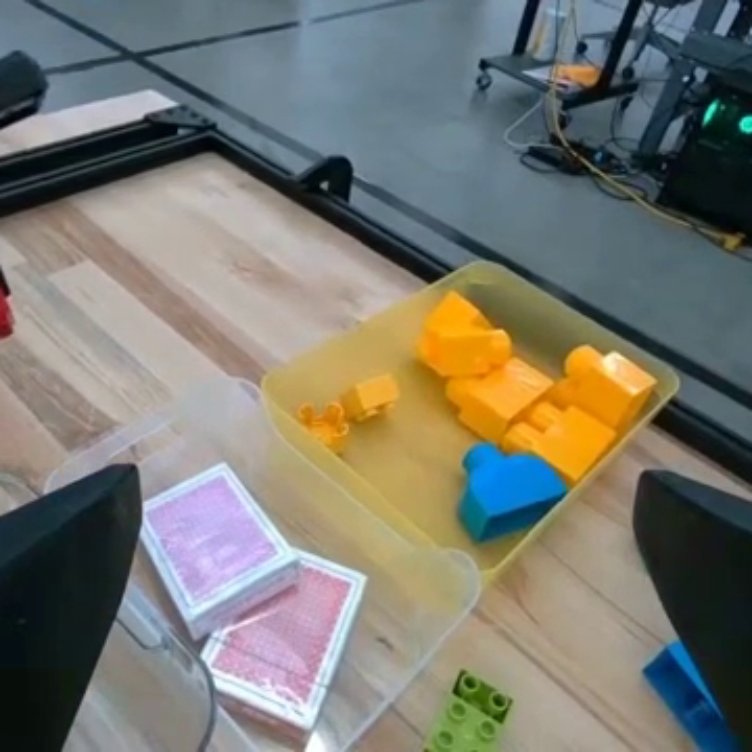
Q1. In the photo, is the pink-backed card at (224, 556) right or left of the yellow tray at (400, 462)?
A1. left

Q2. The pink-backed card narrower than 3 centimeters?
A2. No

